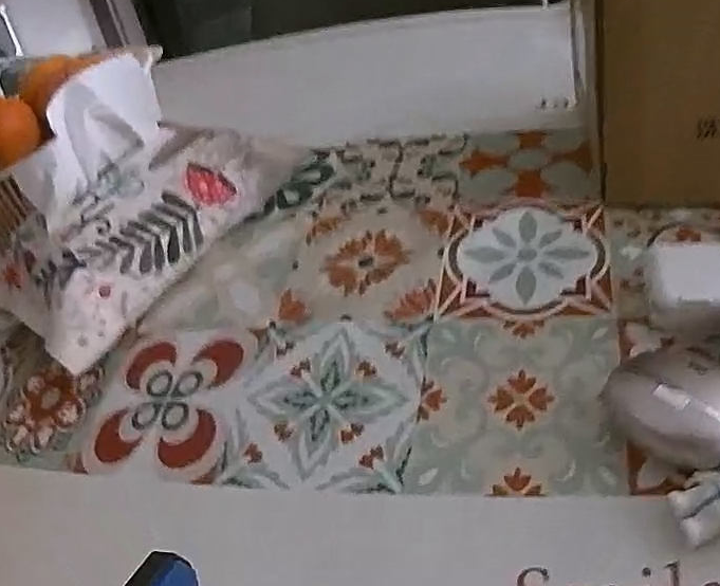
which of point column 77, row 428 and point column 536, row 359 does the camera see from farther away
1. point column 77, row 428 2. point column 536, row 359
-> 1
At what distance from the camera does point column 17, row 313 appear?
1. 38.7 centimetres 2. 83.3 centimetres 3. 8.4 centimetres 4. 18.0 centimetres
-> 1
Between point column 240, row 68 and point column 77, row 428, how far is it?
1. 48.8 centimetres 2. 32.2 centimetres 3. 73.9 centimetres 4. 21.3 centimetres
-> 1
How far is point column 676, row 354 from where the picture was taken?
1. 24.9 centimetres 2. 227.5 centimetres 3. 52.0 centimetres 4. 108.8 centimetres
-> 1
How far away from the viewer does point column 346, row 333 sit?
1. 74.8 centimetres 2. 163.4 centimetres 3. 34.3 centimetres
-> 3
